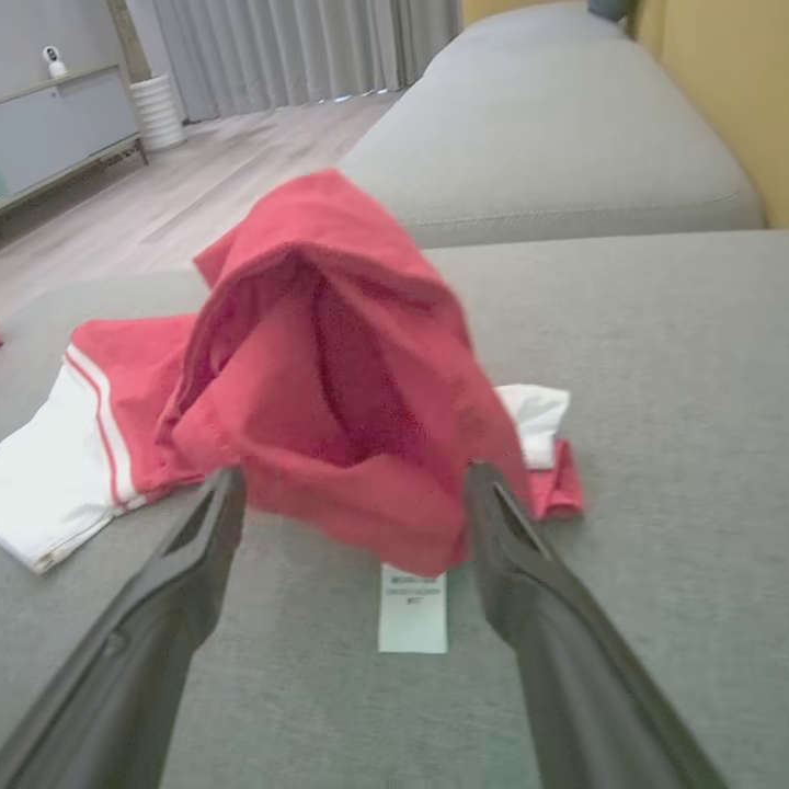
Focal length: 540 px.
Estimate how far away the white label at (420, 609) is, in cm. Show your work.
Real size ≈ 2.5 cm
Edges: (382, 608), (445, 610)
Size in the image = √((445 − 382)² + (610 − 608)²) = 63 px
Depth = focal length × real size / size in the image = 540 × 2.5 / 63 = 21.4 cm
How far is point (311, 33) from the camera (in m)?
3.331
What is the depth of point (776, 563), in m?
0.191
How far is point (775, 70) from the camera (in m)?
0.560
